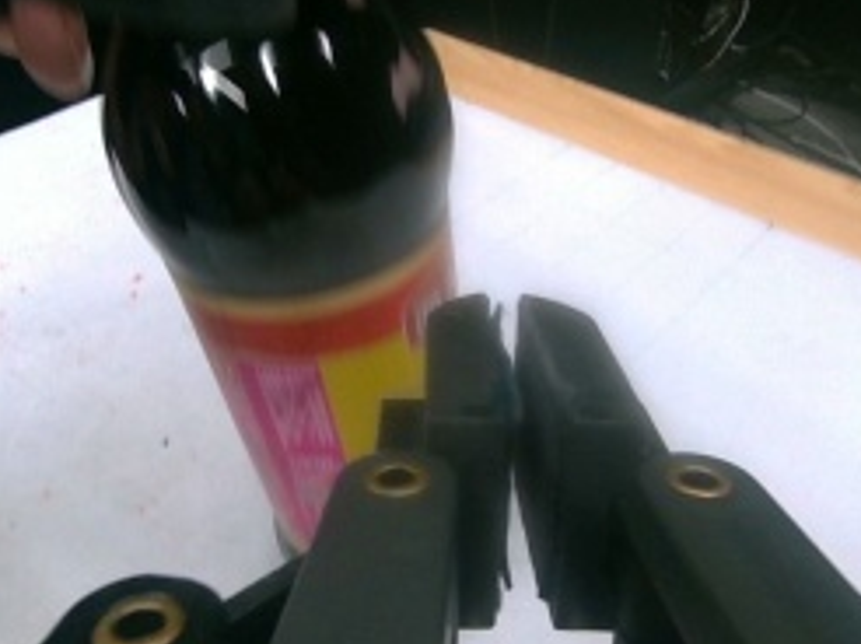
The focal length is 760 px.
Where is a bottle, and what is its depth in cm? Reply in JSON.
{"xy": [278, 134], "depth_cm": 11.6}
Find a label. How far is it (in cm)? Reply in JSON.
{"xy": [313, 355], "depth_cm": 14.4}
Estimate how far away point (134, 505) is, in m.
0.266
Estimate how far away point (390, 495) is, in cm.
6.9
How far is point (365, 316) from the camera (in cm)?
14.2
